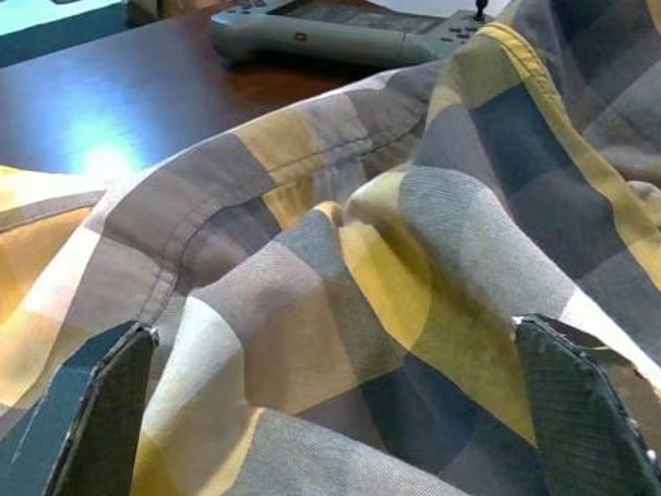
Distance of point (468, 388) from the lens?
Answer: 17 cm
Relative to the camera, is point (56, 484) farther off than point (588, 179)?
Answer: no
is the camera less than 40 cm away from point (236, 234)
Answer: yes
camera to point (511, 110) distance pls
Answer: 24 cm
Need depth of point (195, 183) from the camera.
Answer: 24 cm
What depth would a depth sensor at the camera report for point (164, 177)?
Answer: 24 cm
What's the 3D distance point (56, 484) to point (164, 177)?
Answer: 18 cm
